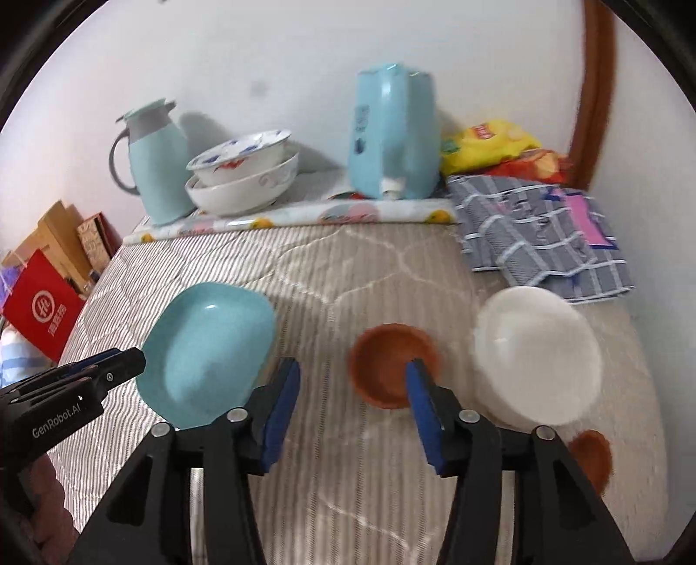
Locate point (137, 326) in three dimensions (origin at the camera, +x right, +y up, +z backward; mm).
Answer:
(-289, -40, -271)

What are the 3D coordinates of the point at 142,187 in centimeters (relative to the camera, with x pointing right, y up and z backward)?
(-38.7, 19.9, -34.7)

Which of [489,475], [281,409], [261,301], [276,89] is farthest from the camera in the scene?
[276,89]

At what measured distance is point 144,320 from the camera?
27.6cm

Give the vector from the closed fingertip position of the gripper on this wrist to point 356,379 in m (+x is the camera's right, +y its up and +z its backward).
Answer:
(0.001, -0.026, -0.066)

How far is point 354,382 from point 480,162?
380 millimetres

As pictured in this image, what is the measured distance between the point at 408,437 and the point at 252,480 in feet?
0.430

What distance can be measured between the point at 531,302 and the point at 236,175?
1.267 ft

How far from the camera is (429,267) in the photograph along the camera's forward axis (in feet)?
0.987

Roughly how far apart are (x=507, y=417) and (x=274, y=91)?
22.24 inches

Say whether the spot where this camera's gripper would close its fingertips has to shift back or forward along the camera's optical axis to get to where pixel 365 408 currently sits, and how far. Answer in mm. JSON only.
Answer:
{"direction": "forward", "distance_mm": 76}

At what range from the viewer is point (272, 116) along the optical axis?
40.5cm

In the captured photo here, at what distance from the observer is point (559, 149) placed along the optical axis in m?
0.395

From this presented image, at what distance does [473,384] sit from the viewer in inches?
8.29

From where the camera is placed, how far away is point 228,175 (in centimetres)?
31.9

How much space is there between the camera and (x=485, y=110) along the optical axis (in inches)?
14.69

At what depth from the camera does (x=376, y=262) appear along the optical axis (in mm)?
311

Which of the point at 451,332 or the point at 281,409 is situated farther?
the point at 451,332

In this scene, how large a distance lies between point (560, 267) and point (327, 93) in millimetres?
457

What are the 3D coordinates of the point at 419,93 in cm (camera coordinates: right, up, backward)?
(8.5, 26.2, -26.6)

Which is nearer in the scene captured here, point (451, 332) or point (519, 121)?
point (451, 332)

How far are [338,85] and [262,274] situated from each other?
359 millimetres

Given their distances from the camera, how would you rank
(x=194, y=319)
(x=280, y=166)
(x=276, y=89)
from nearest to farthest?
(x=194, y=319) → (x=280, y=166) → (x=276, y=89)

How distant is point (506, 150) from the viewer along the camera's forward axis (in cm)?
33.0

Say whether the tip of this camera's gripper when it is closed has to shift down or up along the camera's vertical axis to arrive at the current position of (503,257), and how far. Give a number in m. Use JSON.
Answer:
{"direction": "up", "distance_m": 0.076}

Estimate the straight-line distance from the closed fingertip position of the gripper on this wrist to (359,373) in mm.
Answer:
78

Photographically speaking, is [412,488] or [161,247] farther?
[161,247]
